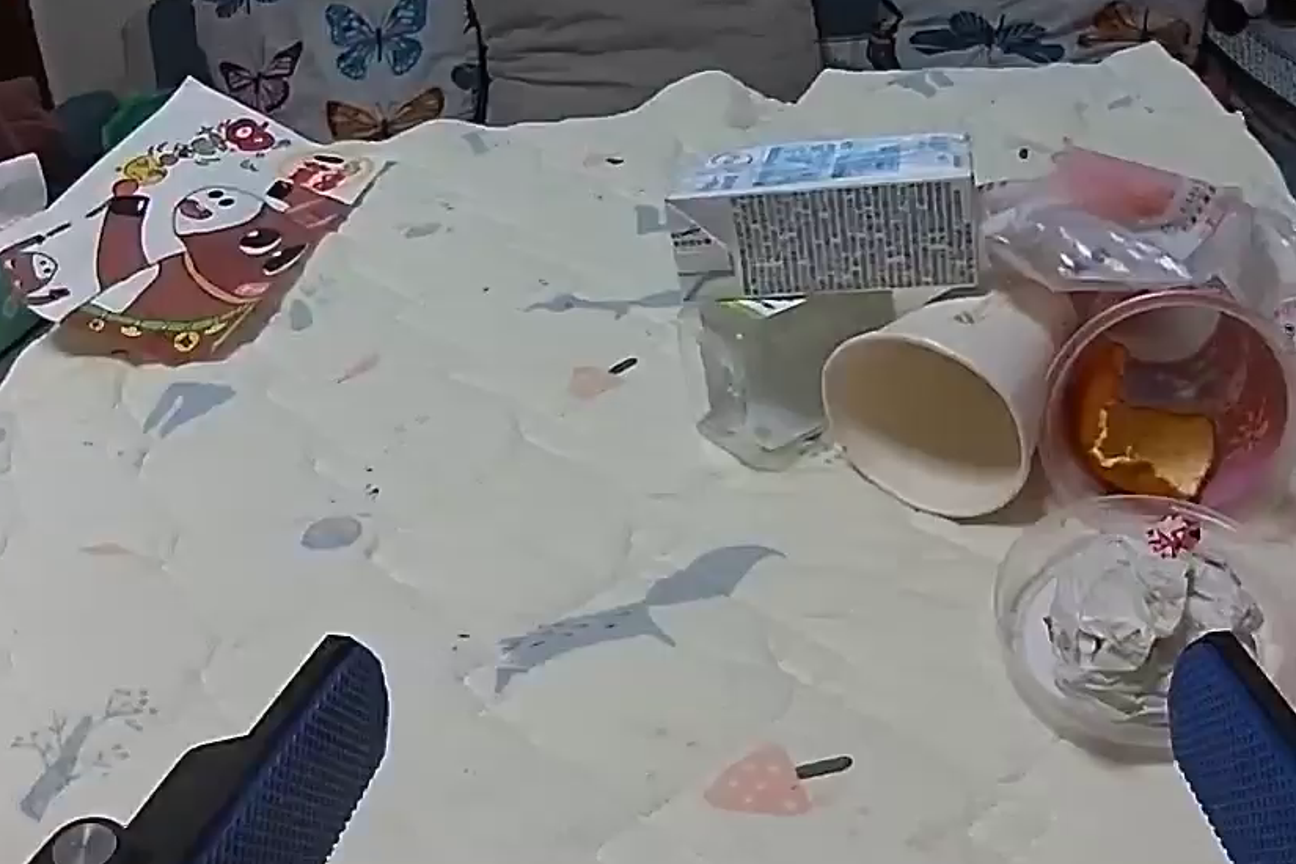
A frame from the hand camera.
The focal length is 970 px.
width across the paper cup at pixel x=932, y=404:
73 millimeters
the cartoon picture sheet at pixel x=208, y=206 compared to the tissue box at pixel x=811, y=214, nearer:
the tissue box
